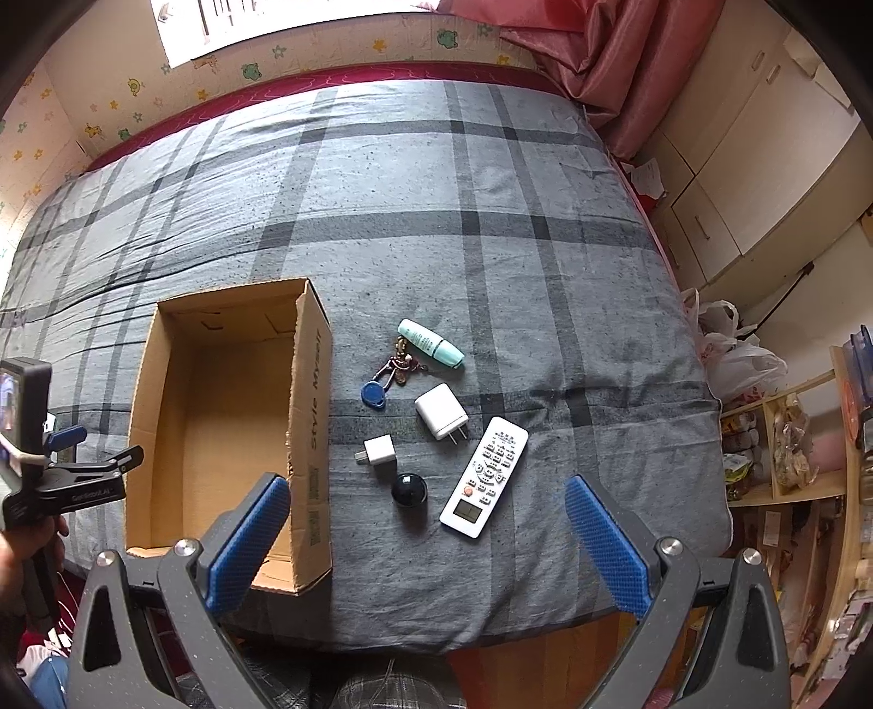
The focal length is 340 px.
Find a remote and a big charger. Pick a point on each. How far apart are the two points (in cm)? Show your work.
Remote: pixel (485, 476), depth ~ 35.2 cm
Big charger: pixel (441, 409), depth ~ 36.9 cm
Offset across the image ~ 8.7 cm
Depth offset = 36.9 - 35.2 = 1.7 cm
Straight-line distance = sqrt(offset across the image**2 + depth offset**2) = sqrt(8.7**2 + 1.7**2) = 8.9 cm
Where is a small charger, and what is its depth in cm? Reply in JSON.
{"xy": [378, 451], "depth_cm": 35.0}
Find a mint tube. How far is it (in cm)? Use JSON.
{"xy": [430, 343], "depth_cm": 39.6}
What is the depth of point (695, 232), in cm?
84.6
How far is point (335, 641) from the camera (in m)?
0.293
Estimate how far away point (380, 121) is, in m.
0.562
